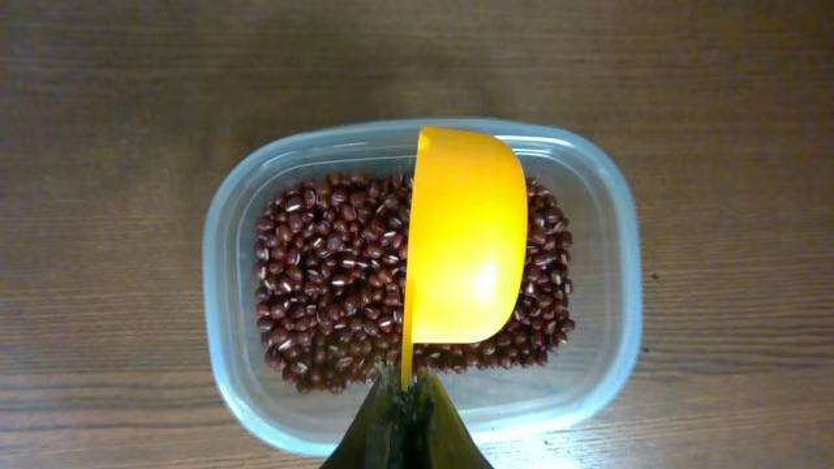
The longest measurement of the yellow scoop is around 2 inches.
Comparing the bowl and the yellow scoop, the smaller distance from the camera belongs to the yellow scoop.
